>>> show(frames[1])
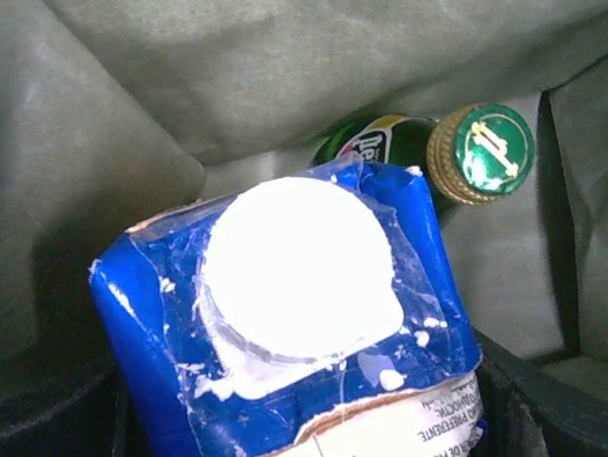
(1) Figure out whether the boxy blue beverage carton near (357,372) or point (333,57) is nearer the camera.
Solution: The boxy blue beverage carton near (357,372).
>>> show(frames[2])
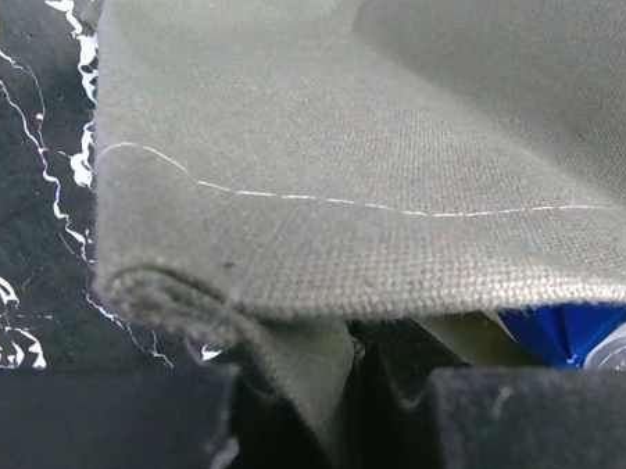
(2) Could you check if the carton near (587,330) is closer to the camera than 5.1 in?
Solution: Nope.
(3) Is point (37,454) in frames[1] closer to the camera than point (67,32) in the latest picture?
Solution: Yep.
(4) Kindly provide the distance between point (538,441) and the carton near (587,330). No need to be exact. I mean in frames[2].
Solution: About 11 in.
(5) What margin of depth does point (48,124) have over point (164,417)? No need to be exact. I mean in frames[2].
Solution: About 11 in.
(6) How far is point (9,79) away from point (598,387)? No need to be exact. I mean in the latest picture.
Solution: About 14 in.
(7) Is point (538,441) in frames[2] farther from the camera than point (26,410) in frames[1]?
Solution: Nope.
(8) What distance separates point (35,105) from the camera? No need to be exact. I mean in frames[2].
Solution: About 12 in.
